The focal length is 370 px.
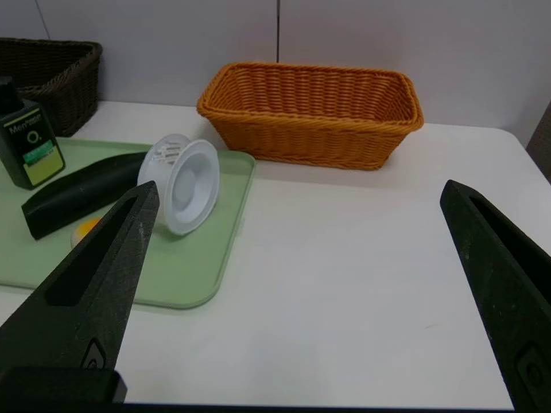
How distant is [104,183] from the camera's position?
0.438 m

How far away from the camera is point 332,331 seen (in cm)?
33.4

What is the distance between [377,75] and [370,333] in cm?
41.1

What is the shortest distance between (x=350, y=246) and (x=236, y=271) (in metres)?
0.129

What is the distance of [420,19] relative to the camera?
55.0 cm

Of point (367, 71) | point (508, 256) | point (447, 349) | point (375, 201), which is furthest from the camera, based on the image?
point (367, 71)

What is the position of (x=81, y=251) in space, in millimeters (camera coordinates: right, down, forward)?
(-45, 11, 85)

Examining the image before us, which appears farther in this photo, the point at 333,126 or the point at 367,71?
the point at 367,71

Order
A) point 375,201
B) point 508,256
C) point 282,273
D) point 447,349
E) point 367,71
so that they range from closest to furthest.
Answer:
point 508,256, point 447,349, point 282,273, point 375,201, point 367,71

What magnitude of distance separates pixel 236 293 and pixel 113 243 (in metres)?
0.284

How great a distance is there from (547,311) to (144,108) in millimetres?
699

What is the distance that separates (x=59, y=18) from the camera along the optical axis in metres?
0.613

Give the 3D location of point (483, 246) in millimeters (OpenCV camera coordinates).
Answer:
(53, 10, 96)

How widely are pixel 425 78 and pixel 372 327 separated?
438mm

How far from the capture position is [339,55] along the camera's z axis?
0.597 metres

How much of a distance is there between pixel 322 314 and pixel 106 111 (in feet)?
1.796

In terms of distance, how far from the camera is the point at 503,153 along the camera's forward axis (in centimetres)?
57.3

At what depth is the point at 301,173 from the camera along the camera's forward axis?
52.2 cm

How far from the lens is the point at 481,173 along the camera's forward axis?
52.9 centimetres

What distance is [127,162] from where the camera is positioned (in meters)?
0.461

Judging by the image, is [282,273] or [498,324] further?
[282,273]

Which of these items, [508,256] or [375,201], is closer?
[508,256]

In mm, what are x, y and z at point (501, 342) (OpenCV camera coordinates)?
(52, 32, 87)
